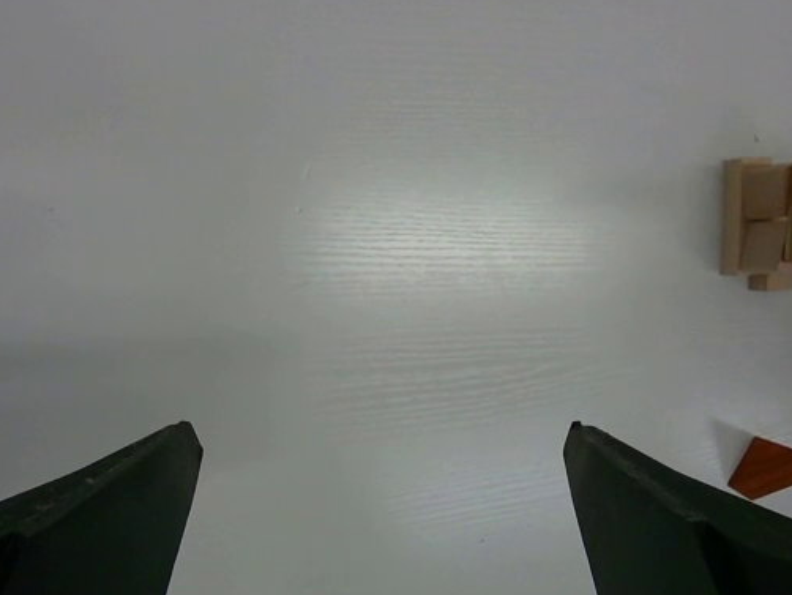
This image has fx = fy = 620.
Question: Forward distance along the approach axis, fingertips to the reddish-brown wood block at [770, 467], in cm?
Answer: 13.4 centimetres

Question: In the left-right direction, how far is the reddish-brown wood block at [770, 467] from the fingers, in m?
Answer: right by 0.262 metres

